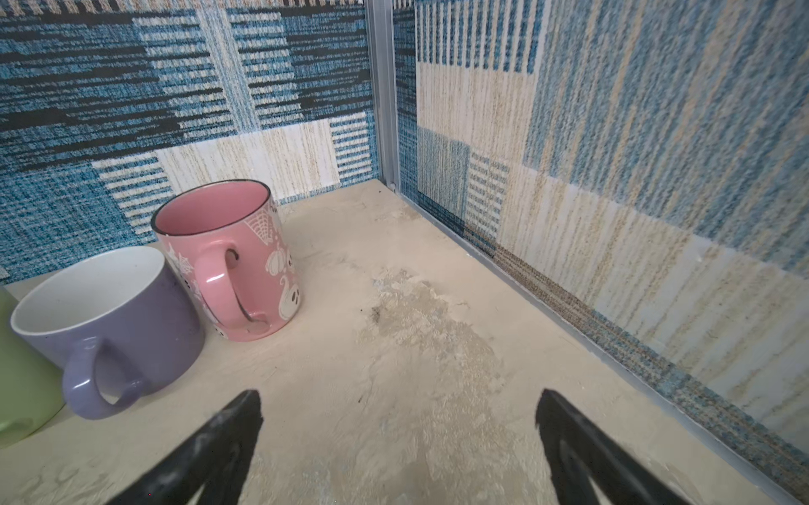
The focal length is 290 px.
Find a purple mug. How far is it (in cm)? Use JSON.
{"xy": [110, 323], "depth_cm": 18.7}
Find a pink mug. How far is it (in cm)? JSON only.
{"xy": [228, 258], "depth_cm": 20.0}
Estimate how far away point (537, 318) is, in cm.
27.6
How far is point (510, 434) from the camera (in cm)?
20.1
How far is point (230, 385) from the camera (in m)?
0.237
